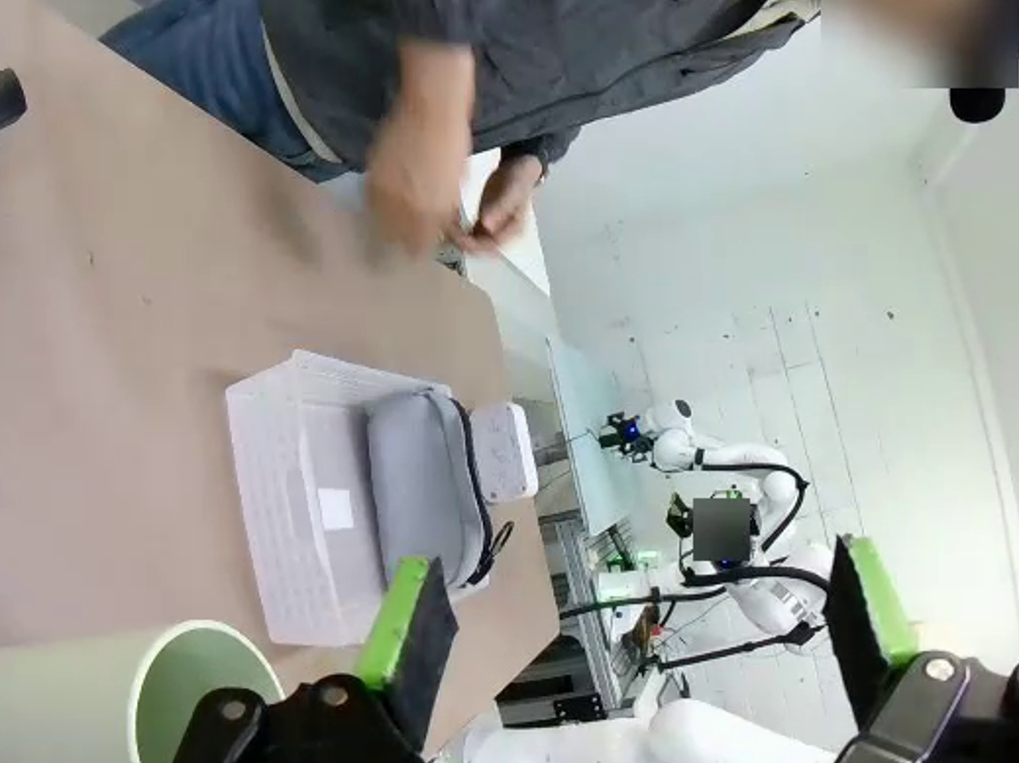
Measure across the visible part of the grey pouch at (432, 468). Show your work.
Actual size ≈ 18.8 cm
Opposite edges: (419, 390), (453, 587)
Size in the image = sqrt((453 - 419)^2 + (587 - 390)^2) = 200 px
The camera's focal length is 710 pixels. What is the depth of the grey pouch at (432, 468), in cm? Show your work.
Depth = focal length * actual size / size in the image = 710 * 18.8 / 200 = 66.7 cm
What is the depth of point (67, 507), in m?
0.314
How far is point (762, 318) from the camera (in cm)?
365.4
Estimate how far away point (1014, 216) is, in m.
2.604
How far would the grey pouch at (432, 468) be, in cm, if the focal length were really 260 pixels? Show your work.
Depth = focal length * actual size / size in the image = 260 * 18.8 / 200 = 24.4 cm
